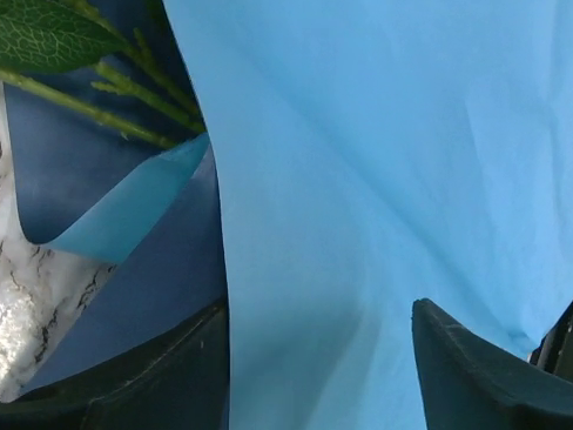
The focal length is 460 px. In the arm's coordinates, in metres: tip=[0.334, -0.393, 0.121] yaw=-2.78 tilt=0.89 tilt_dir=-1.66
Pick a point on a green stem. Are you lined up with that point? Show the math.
Green stem: pixel (14, 79)
Where the gripper would land if lowered straight down: (311, 303)
Offset right in the image ≈ -0.087 m
Offset up in the image ≈ 0.078 m
Image right, in the arm's axes = (cos(yaw), sin(yaw)) = (cos(-2.78), sin(-2.78)) = (-0.935, -0.354)
Image up, in the arm's axes = (-sin(yaw), cos(yaw)) = (0.354, -0.935)
Move = offset right * image right + offset up * image up = -0.087 * (-0.935, -0.354) + 0.078 * (0.354, -0.935) = (0.109, -0.042) m
Target = tip + move = (0.334, -0.393) + (0.109, -0.042) = (0.443, -0.435) m
Length of the move = sqrt(0.109^2 + (-0.042)^2) = 0.117 m
Lined up (within 0.02 m)? 0.117 >= 0.02, so no
